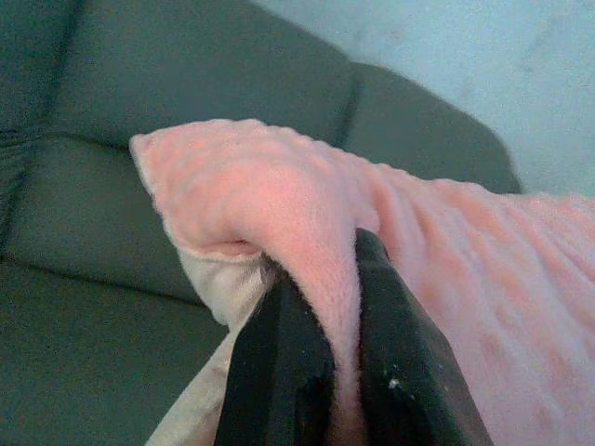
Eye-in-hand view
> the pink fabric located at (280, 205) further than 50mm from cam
yes
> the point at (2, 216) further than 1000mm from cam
no
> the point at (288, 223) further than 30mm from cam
yes
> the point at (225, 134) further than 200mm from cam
no
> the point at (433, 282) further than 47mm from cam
yes
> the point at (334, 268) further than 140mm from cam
no
